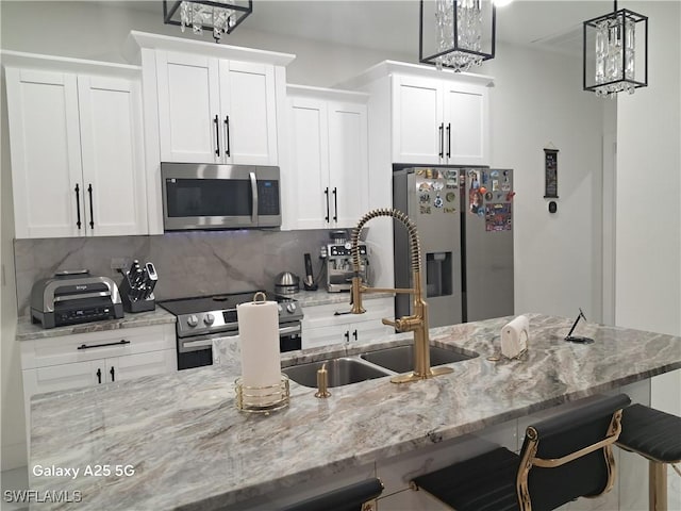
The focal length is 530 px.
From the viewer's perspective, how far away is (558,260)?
526 centimetres

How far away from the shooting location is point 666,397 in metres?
3.31

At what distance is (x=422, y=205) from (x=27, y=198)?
2468mm

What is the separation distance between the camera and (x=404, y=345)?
223 centimetres

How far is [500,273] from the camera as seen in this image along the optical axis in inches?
163

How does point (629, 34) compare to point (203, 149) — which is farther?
point (203, 149)

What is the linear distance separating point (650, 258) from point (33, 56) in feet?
12.6

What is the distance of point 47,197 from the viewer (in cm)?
303

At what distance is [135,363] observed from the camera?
303 cm

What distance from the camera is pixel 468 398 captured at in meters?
1.56

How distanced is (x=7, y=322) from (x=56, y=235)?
0.69 metres

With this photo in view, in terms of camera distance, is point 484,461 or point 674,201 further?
point 674,201

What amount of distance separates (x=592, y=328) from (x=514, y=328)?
70cm

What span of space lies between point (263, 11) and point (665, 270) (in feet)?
10.2

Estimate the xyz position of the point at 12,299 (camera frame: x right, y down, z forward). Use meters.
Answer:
(-2.01, 0.27, 3.26)

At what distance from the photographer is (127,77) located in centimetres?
323

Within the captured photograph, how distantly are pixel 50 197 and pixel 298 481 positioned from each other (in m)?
2.60

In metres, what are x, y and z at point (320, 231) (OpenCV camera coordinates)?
(-0.16, -0.19, 4.29)

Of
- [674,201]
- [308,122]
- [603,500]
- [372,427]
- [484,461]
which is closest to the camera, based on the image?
[372,427]

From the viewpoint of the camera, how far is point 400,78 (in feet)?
12.7

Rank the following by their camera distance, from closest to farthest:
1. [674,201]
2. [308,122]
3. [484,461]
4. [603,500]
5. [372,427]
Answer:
1. [372,427]
2. [484,461]
3. [603,500]
4. [674,201]
5. [308,122]

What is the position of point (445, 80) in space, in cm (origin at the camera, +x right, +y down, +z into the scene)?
(80, -134, 408)

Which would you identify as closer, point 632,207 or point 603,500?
point 603,500
